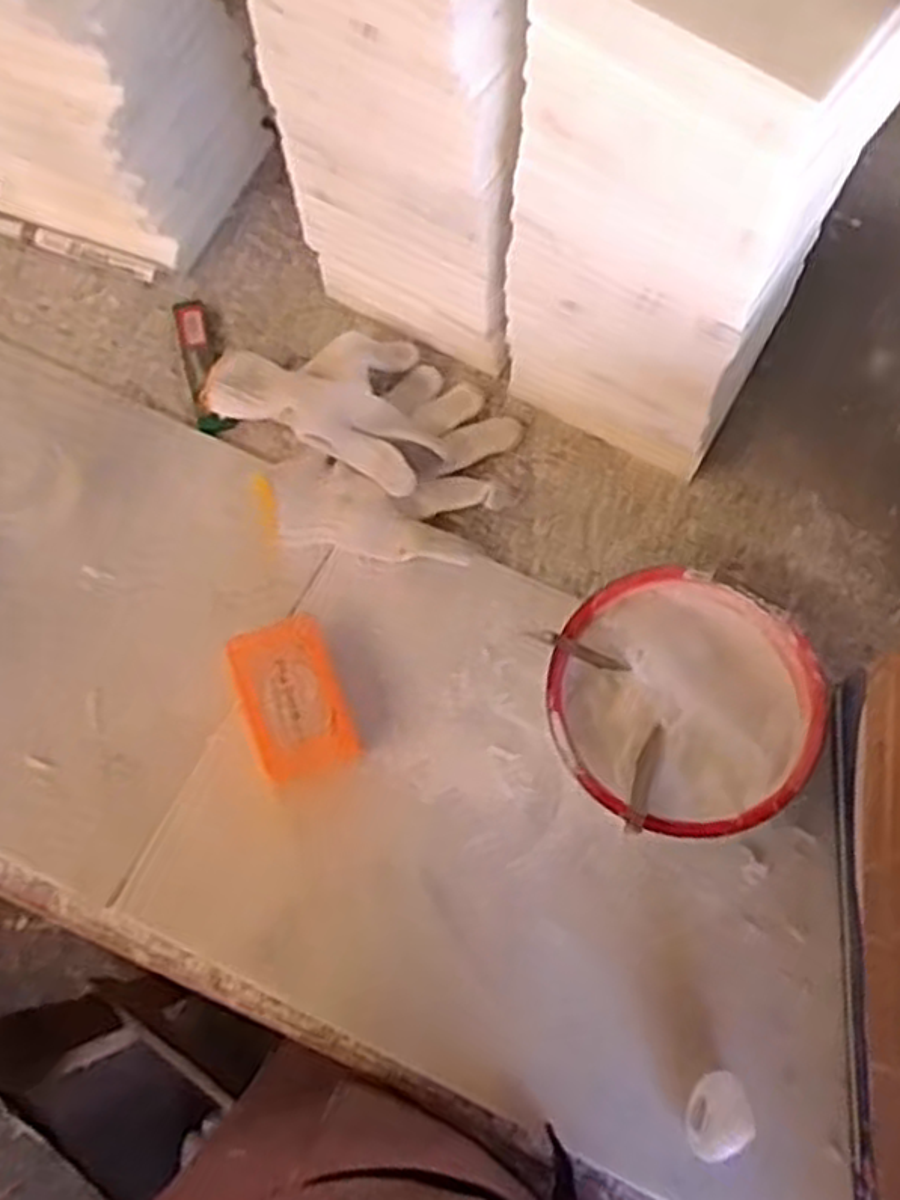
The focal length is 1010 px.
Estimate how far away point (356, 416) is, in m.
0.706
